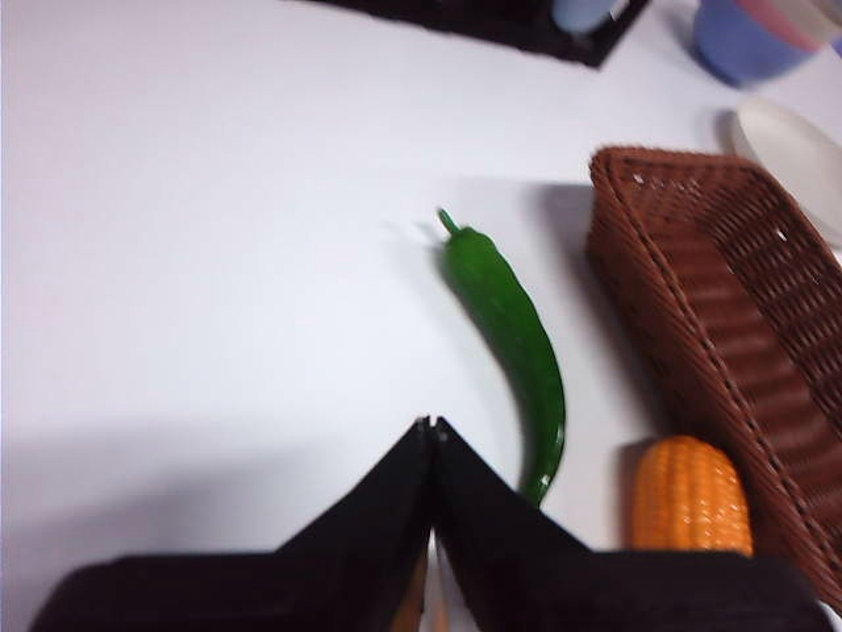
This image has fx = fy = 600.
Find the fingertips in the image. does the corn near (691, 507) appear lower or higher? Lower.
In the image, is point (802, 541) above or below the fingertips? Below.
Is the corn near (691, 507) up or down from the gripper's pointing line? Down.
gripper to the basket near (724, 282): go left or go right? Right.
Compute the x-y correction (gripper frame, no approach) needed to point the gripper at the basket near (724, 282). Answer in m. Right by 0.218 meters, then down by 0.061 meters.
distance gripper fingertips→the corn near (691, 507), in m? Around 0.201 meters.
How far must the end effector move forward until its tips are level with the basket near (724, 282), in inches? Around 12.3 inches.
